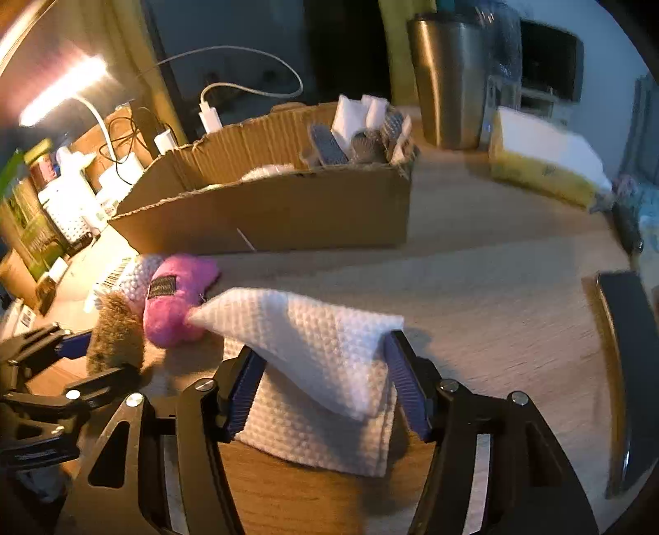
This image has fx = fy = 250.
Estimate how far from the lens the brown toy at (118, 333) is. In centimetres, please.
11.4 centimetres.
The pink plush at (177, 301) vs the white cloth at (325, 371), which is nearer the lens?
I'd say the white cloth.
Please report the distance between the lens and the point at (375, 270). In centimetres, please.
Estimated at 16.0 centimetres.
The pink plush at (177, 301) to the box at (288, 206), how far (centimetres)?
Estimated: 9.3 centimetres.
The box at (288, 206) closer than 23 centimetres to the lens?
yes
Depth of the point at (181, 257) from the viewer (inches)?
Roughly 6.4 inches from the viewpoint.
